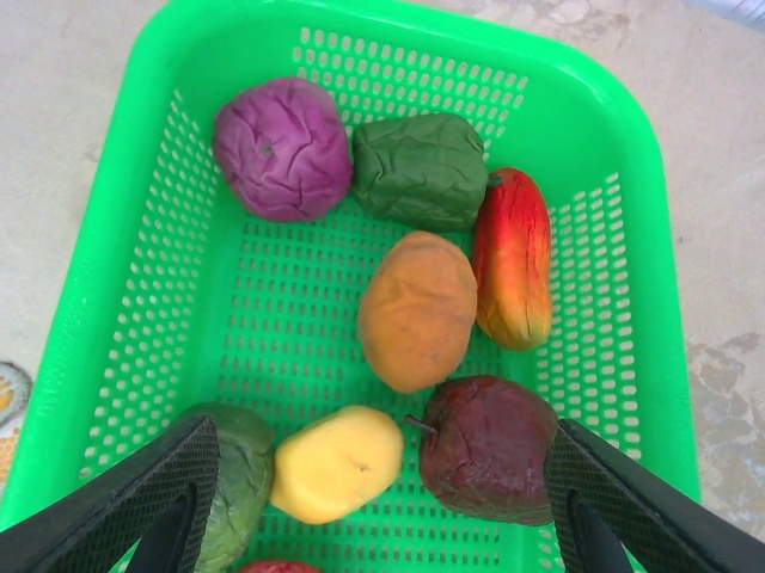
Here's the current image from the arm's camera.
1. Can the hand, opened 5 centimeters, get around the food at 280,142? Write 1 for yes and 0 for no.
0
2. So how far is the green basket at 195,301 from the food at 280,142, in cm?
Looks like 9.9 centimeters.
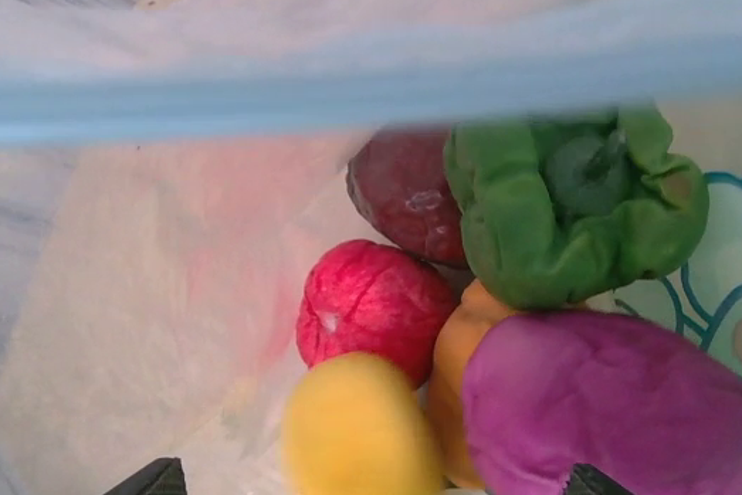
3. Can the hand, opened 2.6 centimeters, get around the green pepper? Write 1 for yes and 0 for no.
0
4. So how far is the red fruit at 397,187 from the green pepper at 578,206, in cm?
Looks like 9.4 centimeters.
